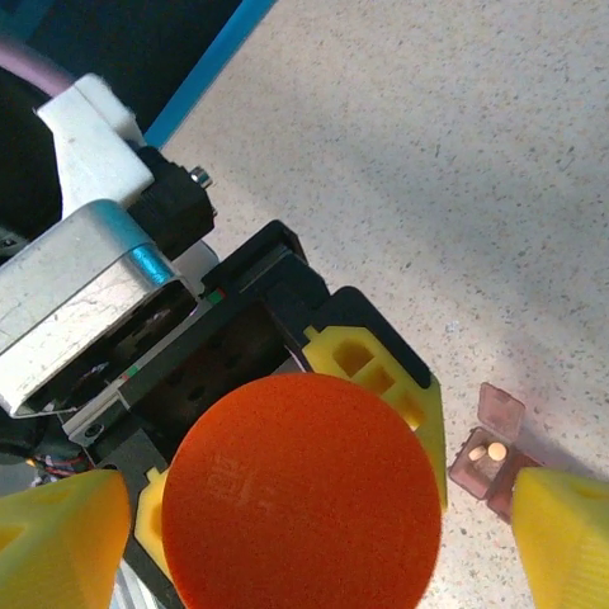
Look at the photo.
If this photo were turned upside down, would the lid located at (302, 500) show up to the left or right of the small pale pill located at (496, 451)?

right

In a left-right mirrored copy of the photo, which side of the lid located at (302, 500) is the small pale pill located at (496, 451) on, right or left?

left

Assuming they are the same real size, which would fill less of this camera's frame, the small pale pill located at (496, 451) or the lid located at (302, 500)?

the small pale pill

